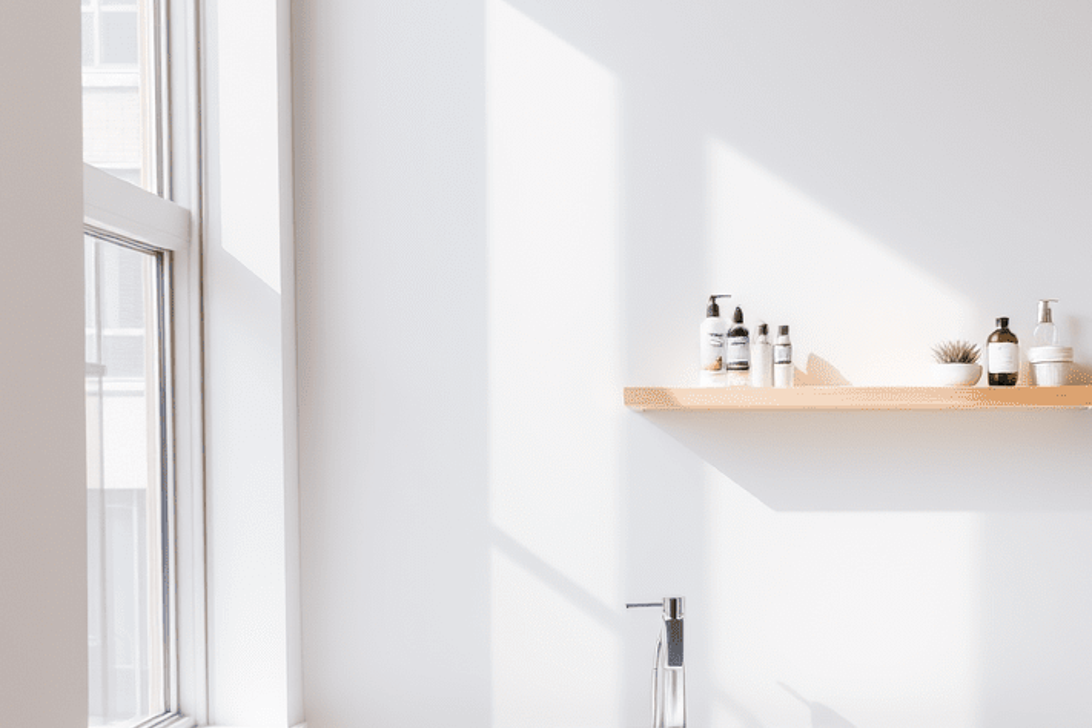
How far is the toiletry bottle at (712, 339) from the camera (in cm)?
378.5
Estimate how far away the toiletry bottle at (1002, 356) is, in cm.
371.9
